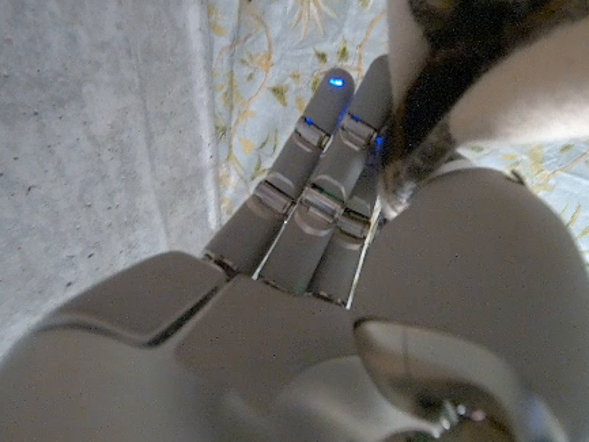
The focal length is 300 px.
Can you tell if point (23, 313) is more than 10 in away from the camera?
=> Yes.
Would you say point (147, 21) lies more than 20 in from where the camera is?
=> Yes.
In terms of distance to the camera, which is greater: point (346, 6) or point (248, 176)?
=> Point (248, 176).
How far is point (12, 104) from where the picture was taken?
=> Approx. 19.8 in.
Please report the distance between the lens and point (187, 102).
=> Approx. 31.0 in.
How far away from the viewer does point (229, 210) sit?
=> Approx. 37.1 in.
